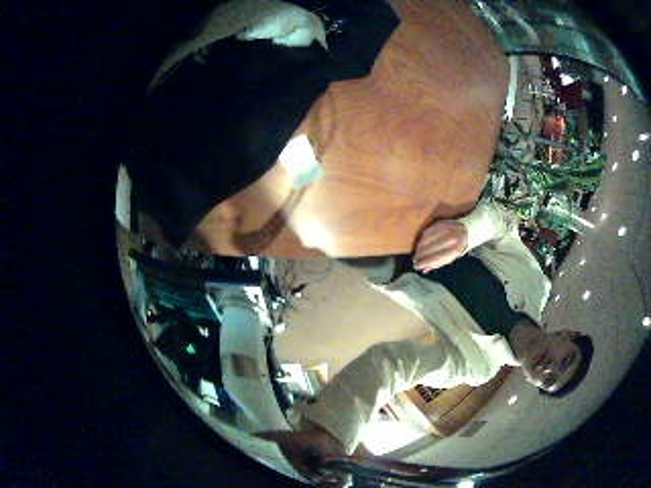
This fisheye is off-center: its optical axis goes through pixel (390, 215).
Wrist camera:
Operator: Hey, which is nearer the camera, the surface at (434, 147) or the surface at (251, 238)?
Robot: I'd say the surface at (251, 238).
Operator: Depth reading at the surface at (391, 106)?
Robot: Somewhere near 17.3 centimeters.
Operator: between the surface at (477, 234) and the surface at (318, 206) which is further from camera
Robot: The surface at (477, 234), by depth.
Operator: How much distance lies between the surface at (409, 326) and the surface at (318, 206), point to point?
Robot: approx 338.1 centimeters
Operator: Check whether the distance from the camera to the surface at (409, 326) exceeds 200 centimeters. Return a boolean.
Robot: True
Operator: How far away does the surface at (387, 202) sit from the point where this was shot?
Robot: That's 23.3 centimeters.
Operator: how far is the surface at (391, 106) from the surface at (251, 238) in real life
Robot: Around 24.5 centimeters, point to point.
Operator: Now find how far the surface at (434, 147) is from the surface at (387, 202).
Robot: That's roughly 12.1 centimeters.
